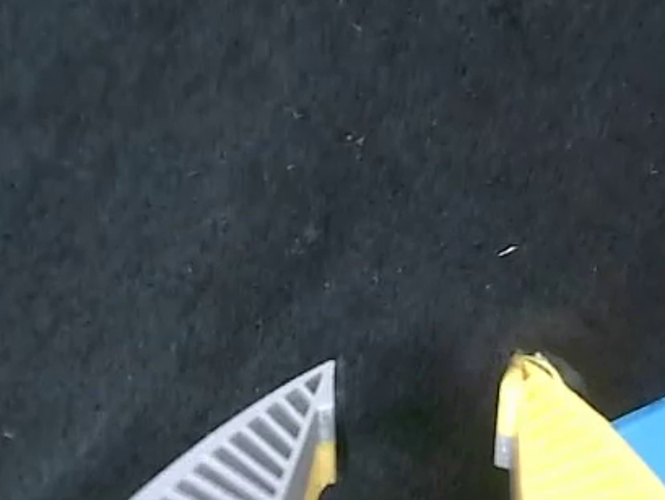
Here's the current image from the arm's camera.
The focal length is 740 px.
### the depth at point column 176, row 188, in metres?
0.157 m

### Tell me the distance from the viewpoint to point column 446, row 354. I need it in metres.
0.156 m

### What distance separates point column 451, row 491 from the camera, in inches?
6.0 in

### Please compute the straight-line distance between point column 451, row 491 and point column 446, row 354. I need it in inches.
1.1 in

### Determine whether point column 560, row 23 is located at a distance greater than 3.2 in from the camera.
yes

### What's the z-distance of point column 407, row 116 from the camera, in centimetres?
16.1 cm

